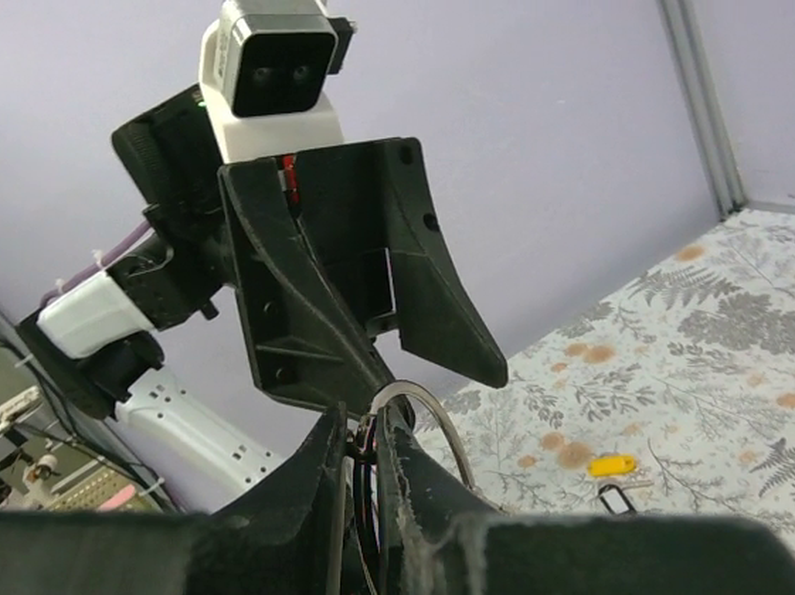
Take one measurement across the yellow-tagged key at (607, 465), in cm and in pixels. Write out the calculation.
Actual size ≈ 4.5 cm
Opposite edges: (588, 468), (634, 463)
Size in pixels = sqrt((634 - 588)^2 + (468 - 463)^2) = 46 px
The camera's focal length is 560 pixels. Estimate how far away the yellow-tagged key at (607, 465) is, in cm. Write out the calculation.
Depth = focal length * actual size / size in pixels = 560 * 4.5 / 46 = 54.8 cm
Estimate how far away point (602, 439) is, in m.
0.609
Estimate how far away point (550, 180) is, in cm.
82.5
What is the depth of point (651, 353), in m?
0.679
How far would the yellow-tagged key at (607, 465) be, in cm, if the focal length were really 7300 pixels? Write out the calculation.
Depth = focal length * actual size / size in pixels = 7300 * 4.5 / 46 = 714.1 cm
